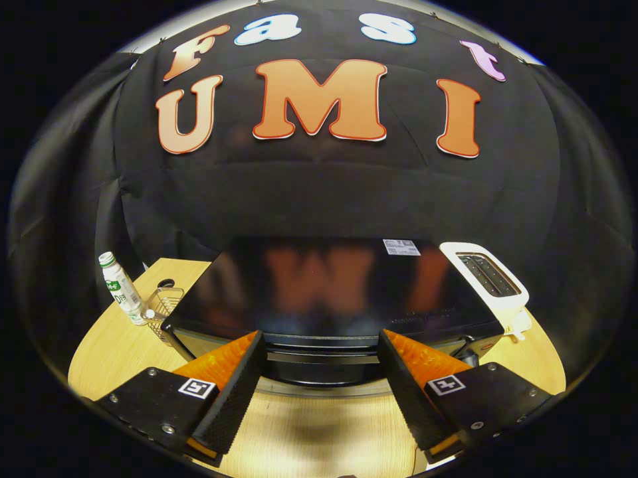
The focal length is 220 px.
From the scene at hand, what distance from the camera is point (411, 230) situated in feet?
1.985

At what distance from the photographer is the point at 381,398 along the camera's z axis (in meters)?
0.219

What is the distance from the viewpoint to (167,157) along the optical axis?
564mm

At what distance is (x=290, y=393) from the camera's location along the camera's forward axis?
22.0 cm

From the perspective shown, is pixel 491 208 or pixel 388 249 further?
pixel 491 208

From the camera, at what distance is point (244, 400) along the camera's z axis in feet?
0.250

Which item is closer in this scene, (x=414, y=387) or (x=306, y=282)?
(x=414, y=387)

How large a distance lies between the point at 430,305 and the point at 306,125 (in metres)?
0.534

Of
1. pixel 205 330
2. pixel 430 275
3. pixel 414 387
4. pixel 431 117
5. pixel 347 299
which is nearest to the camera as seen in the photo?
pixel 414 387

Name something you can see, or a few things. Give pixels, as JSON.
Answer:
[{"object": "wooden table", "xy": [113, 344]}]

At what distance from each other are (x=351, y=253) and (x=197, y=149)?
60.3cm

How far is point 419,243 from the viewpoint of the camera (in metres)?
0.287

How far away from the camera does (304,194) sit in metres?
0.584

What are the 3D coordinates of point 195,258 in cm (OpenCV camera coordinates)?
(-48.8, 8.4, 75.6)

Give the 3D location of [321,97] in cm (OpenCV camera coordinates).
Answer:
(0.6, -42.3, 44.9)

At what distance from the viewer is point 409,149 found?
0.500m

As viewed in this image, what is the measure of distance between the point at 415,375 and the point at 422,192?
57.9 centimetres

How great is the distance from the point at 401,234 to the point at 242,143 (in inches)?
21.58
